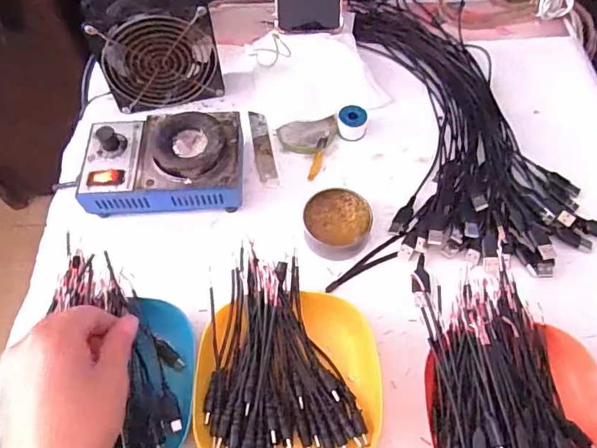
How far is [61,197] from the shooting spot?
49.5 cm

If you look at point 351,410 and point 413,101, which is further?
point 413,101

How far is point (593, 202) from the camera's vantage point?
470 mm

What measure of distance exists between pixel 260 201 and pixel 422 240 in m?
0.163

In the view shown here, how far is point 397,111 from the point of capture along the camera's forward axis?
537 mm

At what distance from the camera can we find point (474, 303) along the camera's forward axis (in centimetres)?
38.1

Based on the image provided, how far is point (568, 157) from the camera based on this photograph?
0.503m

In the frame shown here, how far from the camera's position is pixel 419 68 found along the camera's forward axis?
55.7 centimetres

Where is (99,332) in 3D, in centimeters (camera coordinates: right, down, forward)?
(-13.5, 7.3, 33.4)

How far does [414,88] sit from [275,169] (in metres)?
0.187

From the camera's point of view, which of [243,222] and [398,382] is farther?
[243,222]

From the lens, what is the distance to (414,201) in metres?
0.474

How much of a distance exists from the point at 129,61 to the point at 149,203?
153 millimetres

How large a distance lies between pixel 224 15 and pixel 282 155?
0.226 meters

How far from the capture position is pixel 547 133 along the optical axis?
1.706ft

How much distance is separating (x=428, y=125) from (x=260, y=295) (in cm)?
27.2

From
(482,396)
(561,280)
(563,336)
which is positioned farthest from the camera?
(561,280)

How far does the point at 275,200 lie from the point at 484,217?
200mm

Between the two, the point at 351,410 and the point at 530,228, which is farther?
the point at 530,228

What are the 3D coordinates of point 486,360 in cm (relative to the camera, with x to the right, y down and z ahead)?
(13.9, 10.1, 35.8)

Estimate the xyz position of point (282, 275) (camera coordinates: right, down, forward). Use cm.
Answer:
(-1.3, 4.2, 39.9)

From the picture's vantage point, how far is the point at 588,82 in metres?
0.544

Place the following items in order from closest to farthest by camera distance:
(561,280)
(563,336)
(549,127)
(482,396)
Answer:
(482,396) → (563,336) → (561,280) → (549,127)
